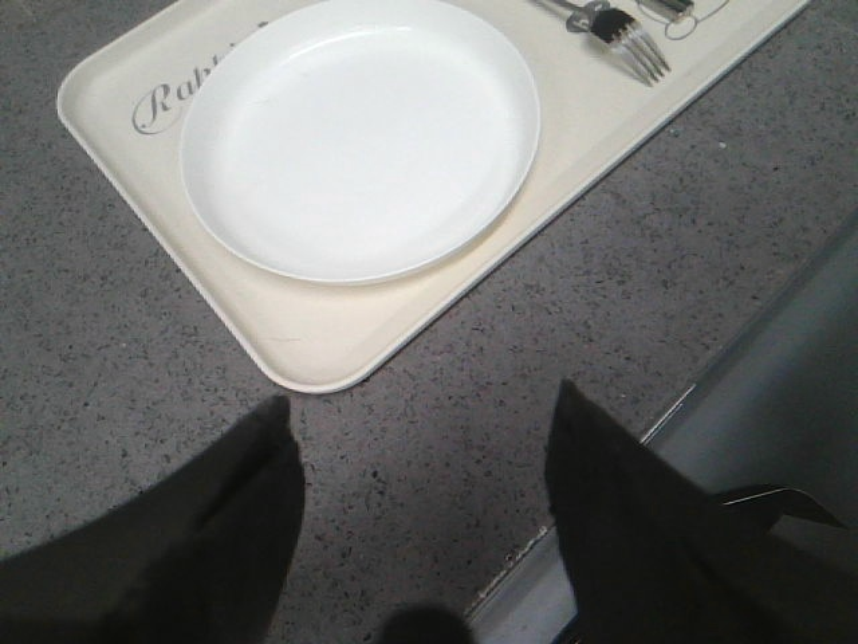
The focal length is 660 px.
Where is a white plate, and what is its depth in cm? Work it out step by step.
Location: (362, 137)
Opposite edges: (181, 141), (536, 141)
Apparent size = 536 − 181 = 355 px
Actual size ≈ 18.2 cm
Depth = focal length × actual size / apparent size = 660 × 18.2 / 355 = 33.8 cm
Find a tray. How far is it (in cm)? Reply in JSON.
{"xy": [317, 338], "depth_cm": 30.3}
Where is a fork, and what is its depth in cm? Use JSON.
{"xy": [611, 26], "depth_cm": 34.9}
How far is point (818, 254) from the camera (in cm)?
29.7
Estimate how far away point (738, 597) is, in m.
0.065
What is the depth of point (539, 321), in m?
0.296
